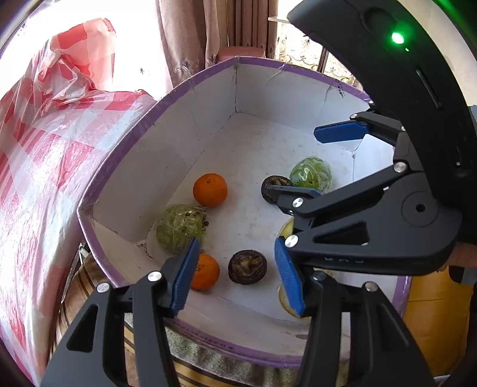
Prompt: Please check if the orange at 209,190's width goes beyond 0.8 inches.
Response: yes

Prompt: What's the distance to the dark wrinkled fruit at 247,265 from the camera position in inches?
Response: approx. 6.7 inches

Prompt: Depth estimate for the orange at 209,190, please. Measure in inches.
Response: approx. 8.1 inches

